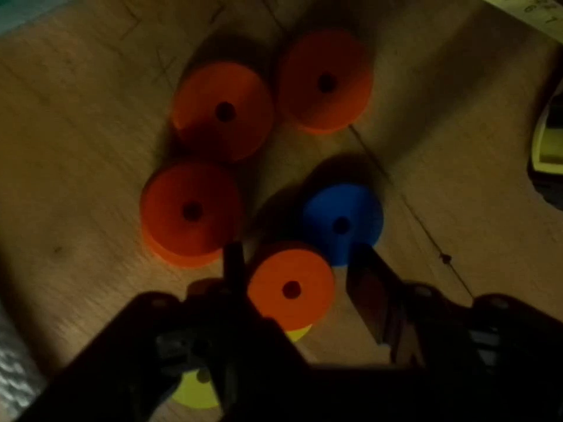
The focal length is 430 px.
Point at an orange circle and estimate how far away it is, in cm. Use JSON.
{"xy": [290, 289], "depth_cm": 16.6}
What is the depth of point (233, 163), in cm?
16.8
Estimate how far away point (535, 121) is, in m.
0.18
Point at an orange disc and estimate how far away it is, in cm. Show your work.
Pixel: (222, 107)
Opposite edges: (181, 85), (266, 136)
Apparent size = sqrt((266 - 181)^2 + (136 - 85)^2) = 99 px
Actual size: about 3.5 cm
Distance = focal length * actual size / apparent size = 430 * 3.5 / 99 = 15.2 cm
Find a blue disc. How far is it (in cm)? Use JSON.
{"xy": [342, 213], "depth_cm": 17.0}
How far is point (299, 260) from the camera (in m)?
0.16
